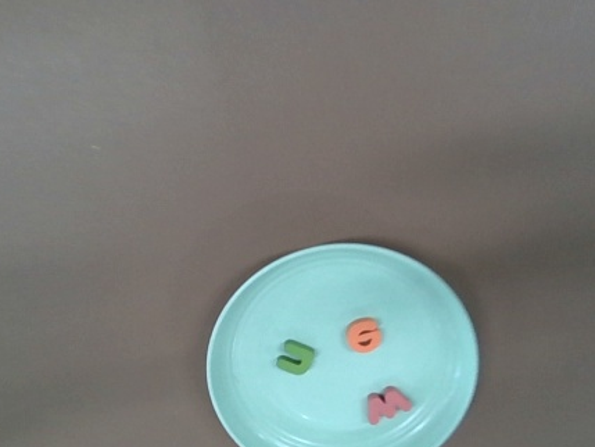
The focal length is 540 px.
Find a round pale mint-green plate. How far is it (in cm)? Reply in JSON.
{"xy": [303, 424], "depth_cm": 42.9}
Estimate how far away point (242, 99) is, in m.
0.355
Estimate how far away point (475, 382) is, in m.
0.392
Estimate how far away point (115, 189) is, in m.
0.376
